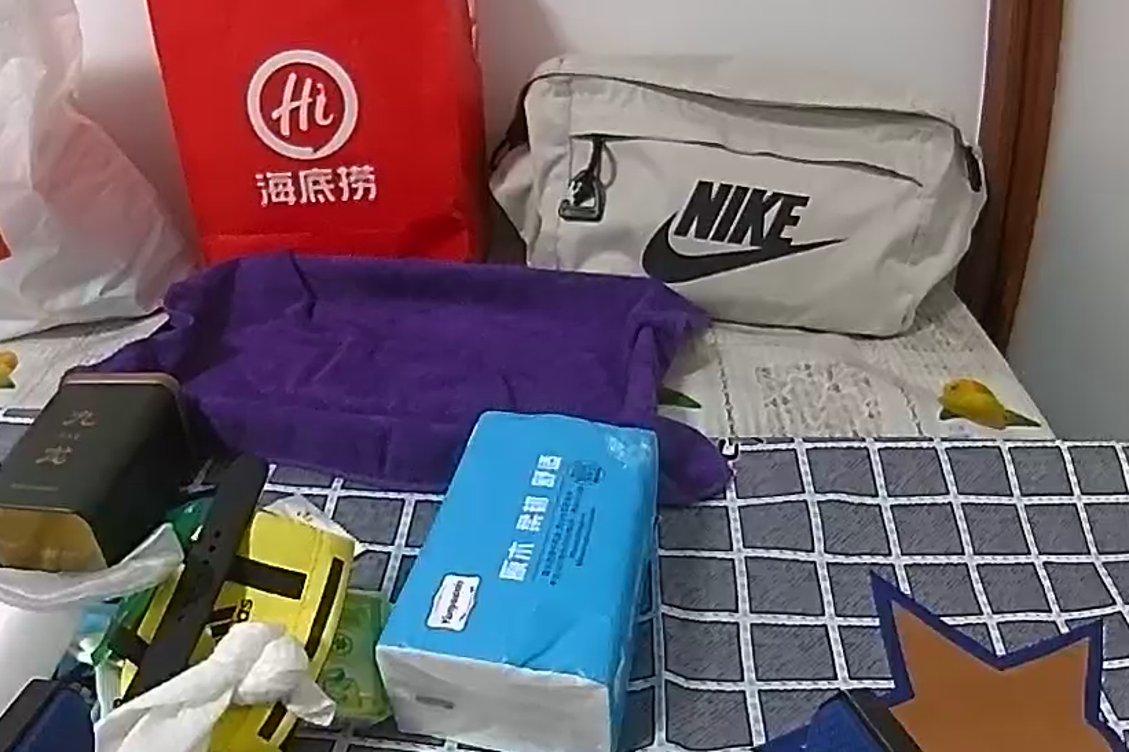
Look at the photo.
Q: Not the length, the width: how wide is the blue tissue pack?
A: Measured across, the blue tissue pack comes to 9.2 centimetres.
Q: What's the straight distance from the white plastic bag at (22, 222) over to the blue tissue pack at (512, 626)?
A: As the crow flies, the white plastic bag at (22, 222) to the blue tissue pack at (512, 626) is 49.1 centimetres.
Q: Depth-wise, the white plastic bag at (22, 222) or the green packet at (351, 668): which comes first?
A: In the comparison between the white plastic bag at (22, 222) and the green packet at (351, 668), the closer to the camera is the green packet.
